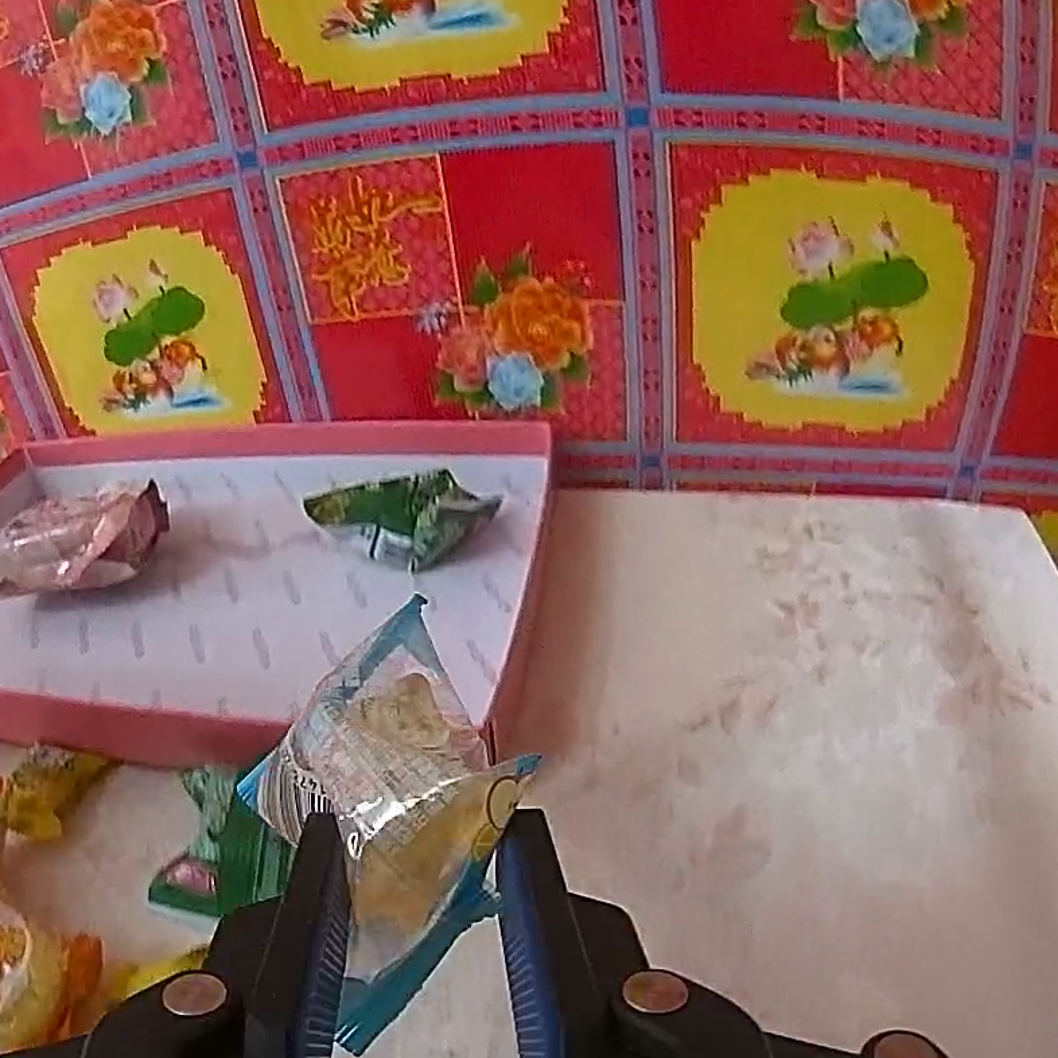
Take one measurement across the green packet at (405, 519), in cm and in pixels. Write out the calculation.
Physical size ≈ 3.4 cm
Edge pixels: (398, 478), (414, 569)
Apparent size = sqrt((414 - 398)^2 + (569 - 478)^2) = 92 px
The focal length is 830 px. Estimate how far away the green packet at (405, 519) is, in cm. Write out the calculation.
Distance from the camera = focal length * physical size / apparent size = 830 * 3.4 / 92 = 30.7 cm
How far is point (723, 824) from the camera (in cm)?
21.1
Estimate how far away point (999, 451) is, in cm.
28.9
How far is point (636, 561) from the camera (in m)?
0.302
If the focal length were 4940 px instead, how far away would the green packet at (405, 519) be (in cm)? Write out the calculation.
Distance from the camera = focal length * physical size / apparent size = 4940 * 3.4 / 92 = 182.6 cm
